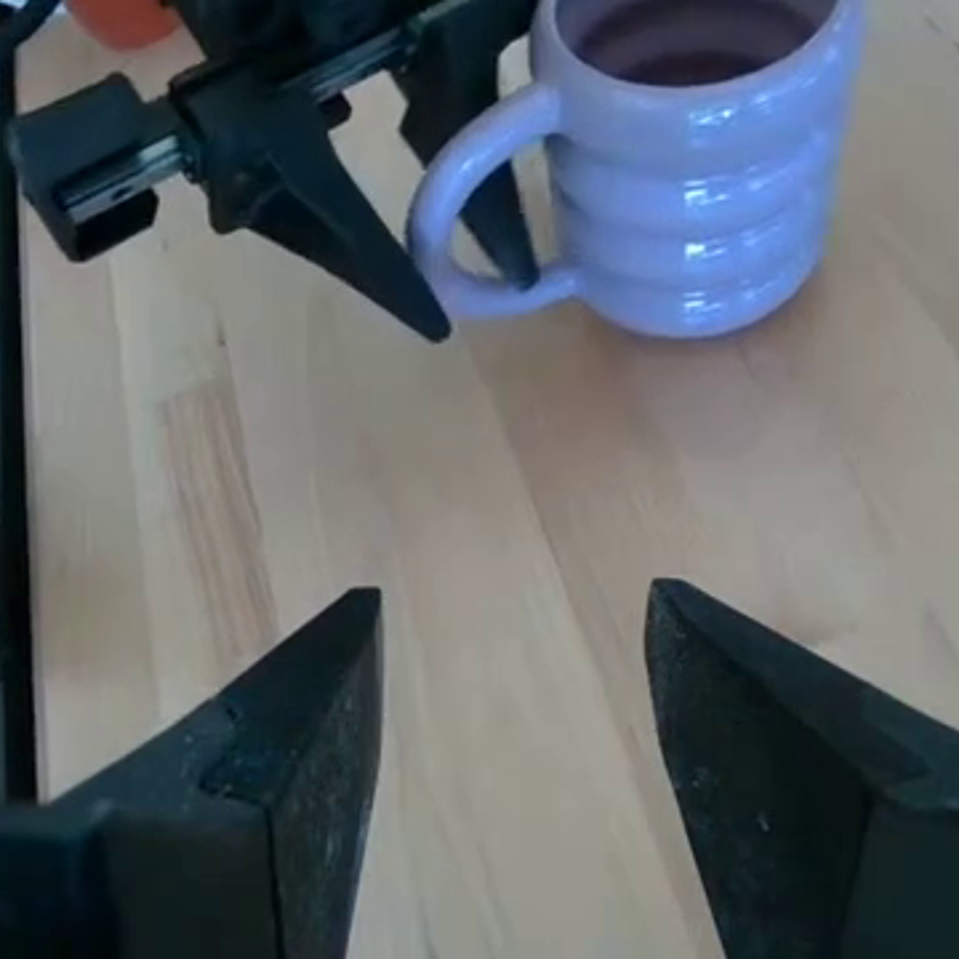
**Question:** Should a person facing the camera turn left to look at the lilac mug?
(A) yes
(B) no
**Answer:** A

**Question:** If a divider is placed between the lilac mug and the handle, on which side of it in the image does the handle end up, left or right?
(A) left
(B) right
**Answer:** A

